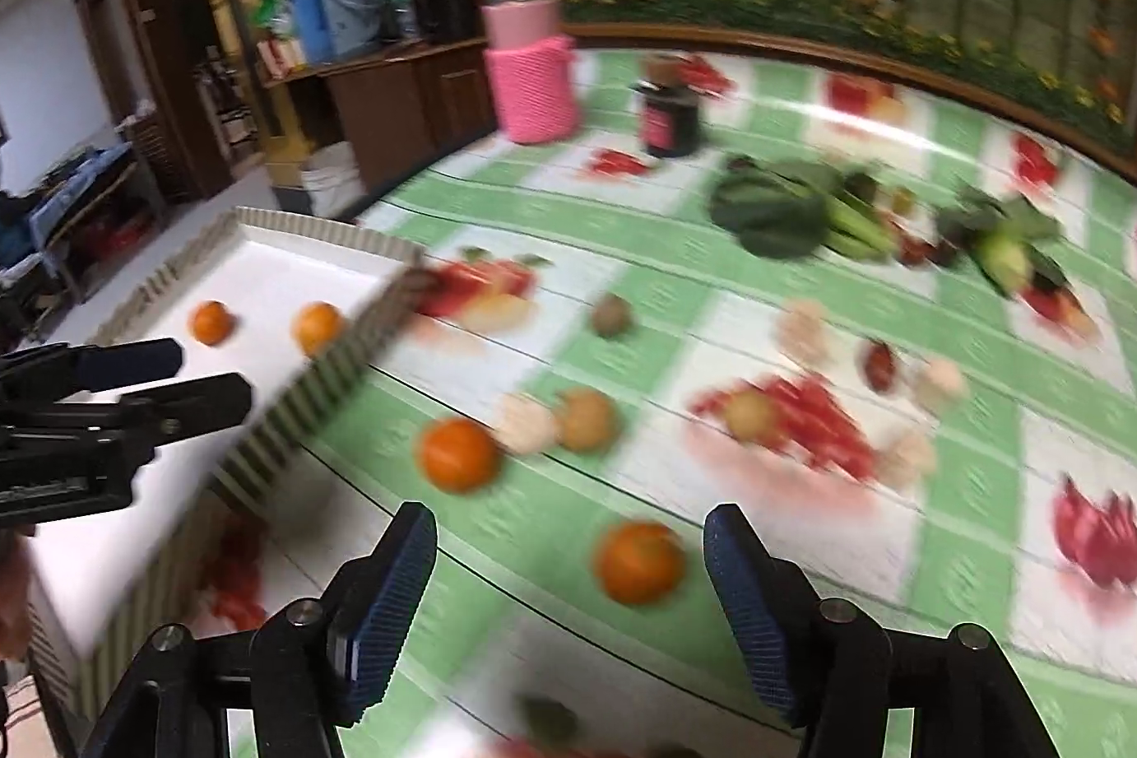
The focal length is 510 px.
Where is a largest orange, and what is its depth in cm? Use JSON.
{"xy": [460, 458], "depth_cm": 19.4}
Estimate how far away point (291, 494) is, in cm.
21.3
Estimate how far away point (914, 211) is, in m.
0.329
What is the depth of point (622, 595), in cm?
15.5
